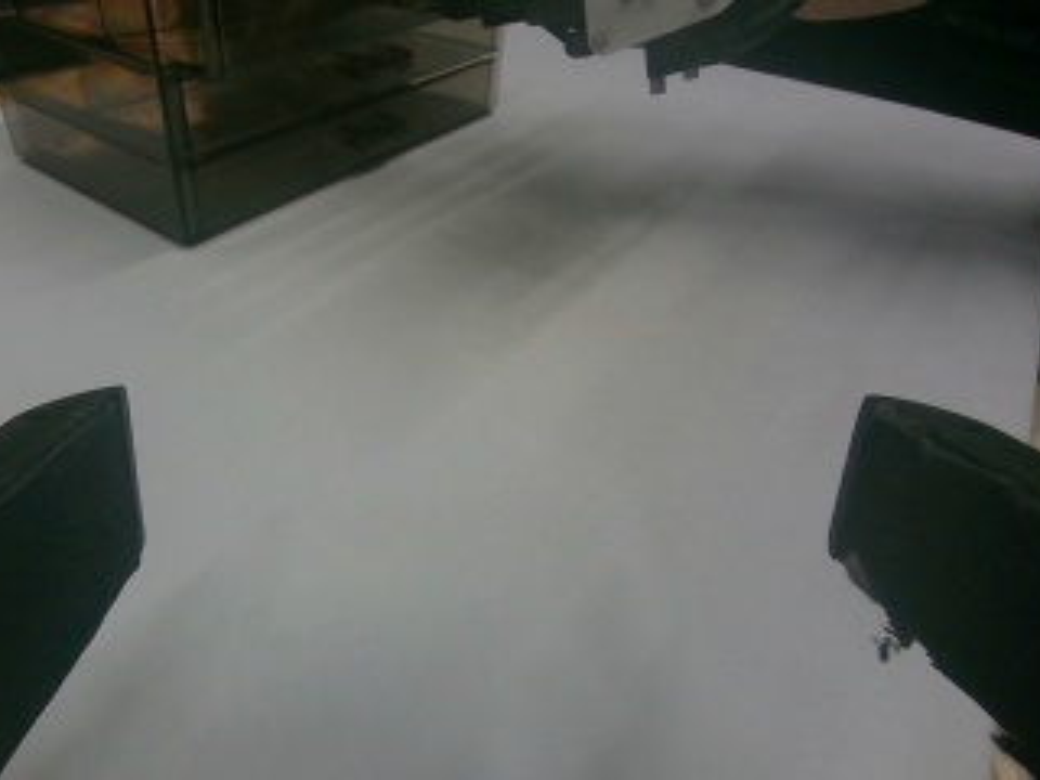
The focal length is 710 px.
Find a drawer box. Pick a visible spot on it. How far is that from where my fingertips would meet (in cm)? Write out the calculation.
Where the fingertips would meet: at (479, 437), depth ≈ 11.4 cm
Drawer box: at (232, 99), depth ≈ 27.8 cm
Forward = object depth − fingertip depth = 27.8 − 11.4 = 16.4 cm
Right of the fingertips ≈ -8.3 cm
Down from the fingertips ≈ -12.3 cm
Distance = √(forward² + right² + down²) = √(16.4² + (-8.3)² + (-12.3)²) = 22.1 cm
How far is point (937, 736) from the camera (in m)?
0.156
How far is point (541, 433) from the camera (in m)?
0.221
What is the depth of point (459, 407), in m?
0.229
